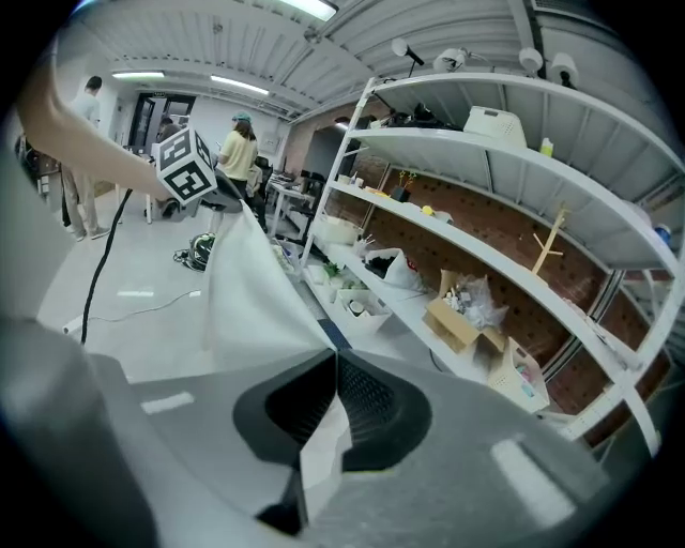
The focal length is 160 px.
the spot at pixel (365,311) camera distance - 1.08 m
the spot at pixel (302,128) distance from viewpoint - 3.22 m
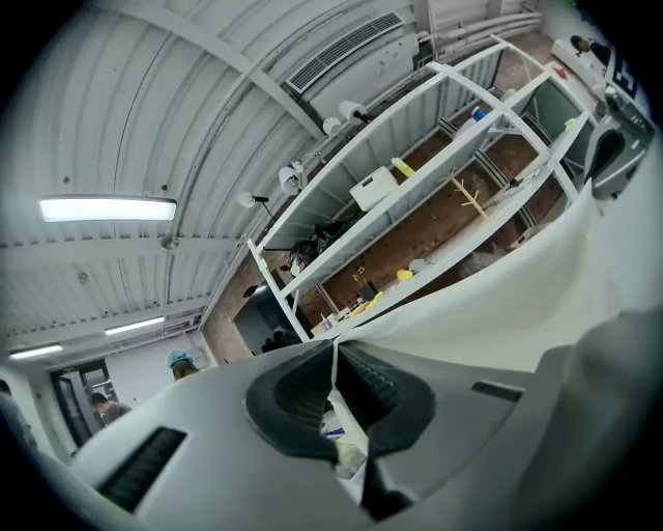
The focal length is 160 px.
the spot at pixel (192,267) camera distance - 2.11 m
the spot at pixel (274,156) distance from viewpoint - 1.53 m
